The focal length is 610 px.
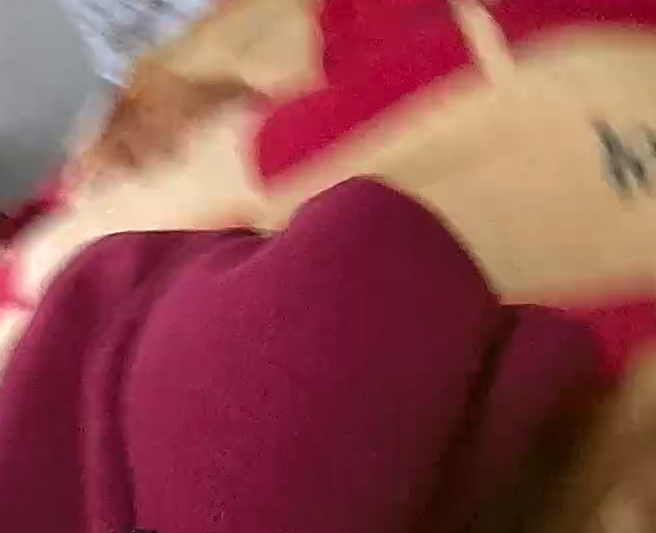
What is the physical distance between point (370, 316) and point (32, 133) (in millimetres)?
1729

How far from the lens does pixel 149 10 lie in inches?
36.85

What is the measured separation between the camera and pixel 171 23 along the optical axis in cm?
94.9

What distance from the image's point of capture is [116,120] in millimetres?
509

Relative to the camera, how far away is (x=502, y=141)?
21.5 centimetres

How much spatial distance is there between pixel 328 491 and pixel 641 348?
107 mm

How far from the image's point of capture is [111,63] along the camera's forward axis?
105.1 centimetres

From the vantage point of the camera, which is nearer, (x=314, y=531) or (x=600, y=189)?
(x=314, y=531)

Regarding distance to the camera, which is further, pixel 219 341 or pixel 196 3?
pixel 196 3

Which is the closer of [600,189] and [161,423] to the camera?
[161,423]

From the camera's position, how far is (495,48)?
0.23 meters

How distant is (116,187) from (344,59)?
0.599ft

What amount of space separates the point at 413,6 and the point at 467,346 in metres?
0.34

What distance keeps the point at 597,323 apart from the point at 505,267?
38mm

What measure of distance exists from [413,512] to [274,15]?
0.45 meters

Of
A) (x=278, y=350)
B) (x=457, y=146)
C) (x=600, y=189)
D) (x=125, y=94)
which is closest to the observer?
(x=278, y=350)

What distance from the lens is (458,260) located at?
0.13 metres

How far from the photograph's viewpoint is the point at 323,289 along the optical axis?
122mm

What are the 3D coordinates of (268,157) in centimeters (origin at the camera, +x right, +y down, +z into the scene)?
(-2.9, -5.7, 31.2)

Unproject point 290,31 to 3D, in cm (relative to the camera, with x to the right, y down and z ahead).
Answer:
(-2.5, -18.5, 45.6)

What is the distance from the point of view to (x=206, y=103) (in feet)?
1.51

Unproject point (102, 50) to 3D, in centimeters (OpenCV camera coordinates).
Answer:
(-39.4, -41.4, 102.8)

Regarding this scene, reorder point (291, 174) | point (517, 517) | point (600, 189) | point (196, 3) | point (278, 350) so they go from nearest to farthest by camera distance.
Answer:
point (278, 350) < point (517, 517) < point (600, 189) < point (291, 174) < point (196, 3)
